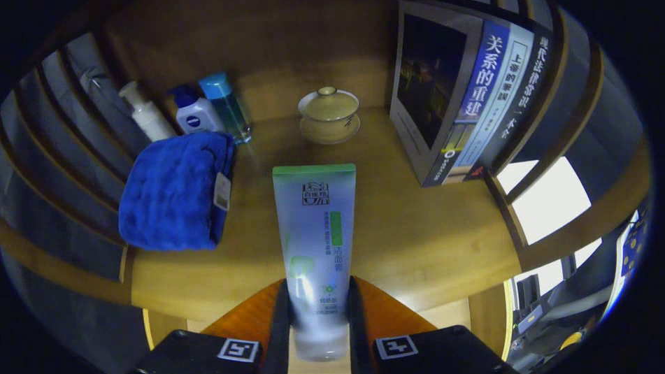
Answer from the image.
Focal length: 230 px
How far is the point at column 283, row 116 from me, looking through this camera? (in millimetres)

Its depth is about 380 mm.

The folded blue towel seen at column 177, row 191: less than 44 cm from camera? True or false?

true

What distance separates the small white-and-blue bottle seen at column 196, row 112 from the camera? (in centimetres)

Approximately 27 cm.

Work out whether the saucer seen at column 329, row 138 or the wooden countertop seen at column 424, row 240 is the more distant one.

The saucer is the more distant one.

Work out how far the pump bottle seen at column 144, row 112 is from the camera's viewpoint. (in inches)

Roughly 10 in from the viewpoint.

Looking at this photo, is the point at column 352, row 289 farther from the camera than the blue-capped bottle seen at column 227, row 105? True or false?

false

